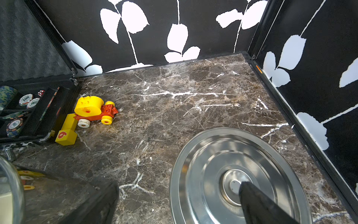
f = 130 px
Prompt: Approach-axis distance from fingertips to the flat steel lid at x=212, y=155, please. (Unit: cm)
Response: 15.4

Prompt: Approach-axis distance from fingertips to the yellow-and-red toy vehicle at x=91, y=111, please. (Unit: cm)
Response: 23.0

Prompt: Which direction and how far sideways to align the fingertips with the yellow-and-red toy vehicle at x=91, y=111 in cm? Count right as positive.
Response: -22.6

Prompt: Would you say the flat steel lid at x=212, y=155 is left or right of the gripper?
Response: right

